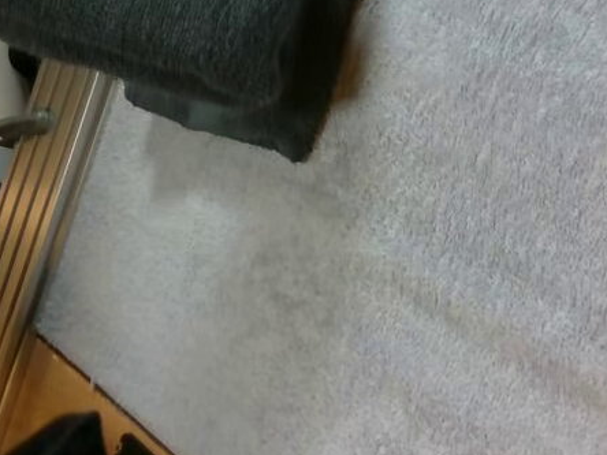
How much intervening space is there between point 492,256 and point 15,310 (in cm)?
44.8

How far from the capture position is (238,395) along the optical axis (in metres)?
0.485

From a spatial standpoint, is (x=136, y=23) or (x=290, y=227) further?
(x=290, y=227)

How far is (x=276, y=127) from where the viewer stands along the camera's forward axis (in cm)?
45.2

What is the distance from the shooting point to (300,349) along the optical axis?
452 mm

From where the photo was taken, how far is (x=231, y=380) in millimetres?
490

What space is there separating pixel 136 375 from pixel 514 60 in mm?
329

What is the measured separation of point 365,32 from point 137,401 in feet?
0.956

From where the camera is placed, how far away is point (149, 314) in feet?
1.823

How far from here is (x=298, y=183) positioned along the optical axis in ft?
1.520

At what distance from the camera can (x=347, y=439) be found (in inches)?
16.61

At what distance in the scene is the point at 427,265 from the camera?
39.5 cm

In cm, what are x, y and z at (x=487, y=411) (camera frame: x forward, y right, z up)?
(36.6, 8.2, -8.2)

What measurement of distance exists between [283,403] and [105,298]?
0.636ft

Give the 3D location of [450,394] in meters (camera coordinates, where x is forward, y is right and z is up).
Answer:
(0.380, 0.068, -0.077)

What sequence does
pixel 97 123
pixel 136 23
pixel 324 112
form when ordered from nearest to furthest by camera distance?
pixel 136 23, pixel 324 112, pixel 97 123

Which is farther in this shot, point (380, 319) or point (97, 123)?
point (97, 123)
